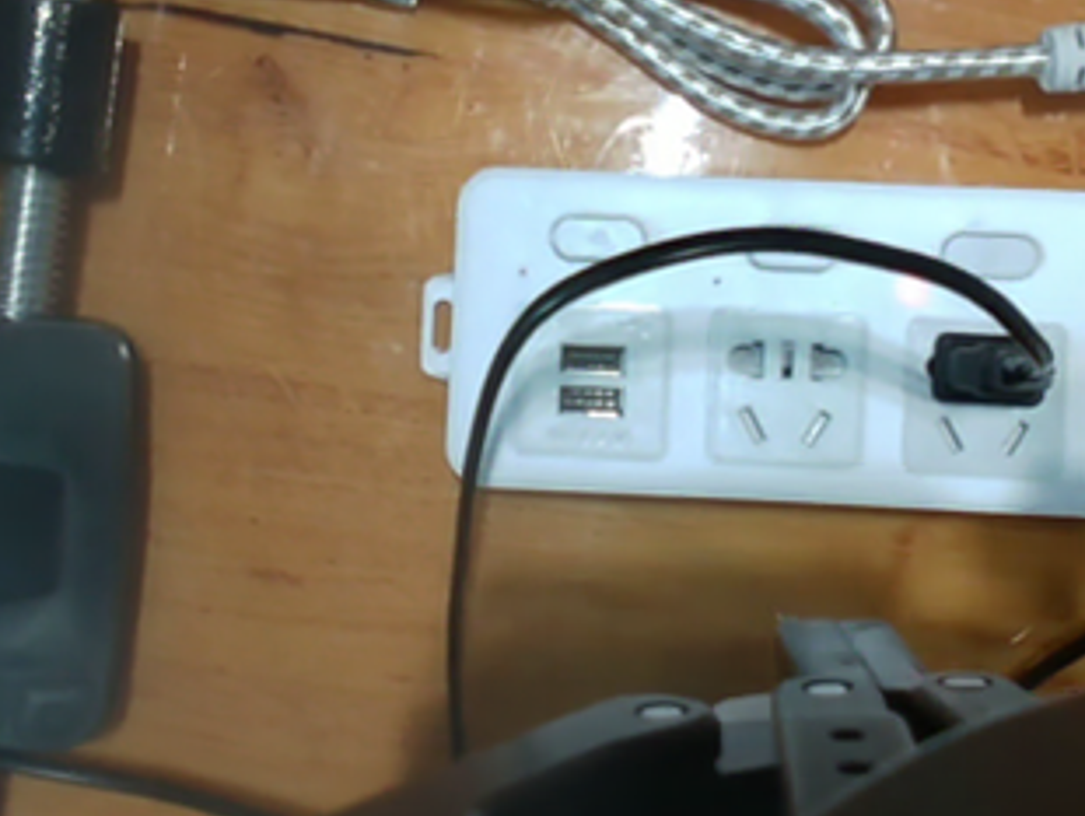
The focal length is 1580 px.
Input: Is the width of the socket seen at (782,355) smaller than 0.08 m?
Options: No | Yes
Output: Yes
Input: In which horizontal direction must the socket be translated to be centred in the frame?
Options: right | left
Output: left
